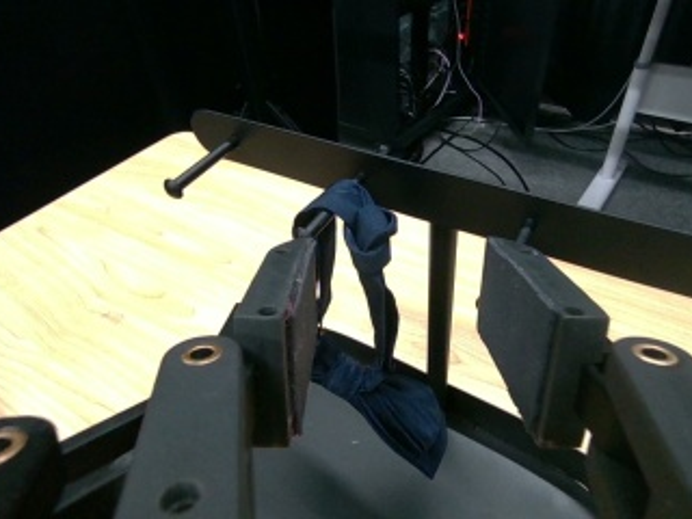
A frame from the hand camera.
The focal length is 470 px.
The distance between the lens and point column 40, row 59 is 100.1 cm.
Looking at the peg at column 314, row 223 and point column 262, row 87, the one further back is point column 262, row 87.
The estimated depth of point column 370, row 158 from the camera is 17.7 cm.
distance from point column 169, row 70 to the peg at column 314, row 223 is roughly 130.1 cm
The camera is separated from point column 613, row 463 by 6.8 cm.
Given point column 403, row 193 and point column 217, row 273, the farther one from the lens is point column 217, row 273.
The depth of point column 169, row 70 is 127.4 cm.
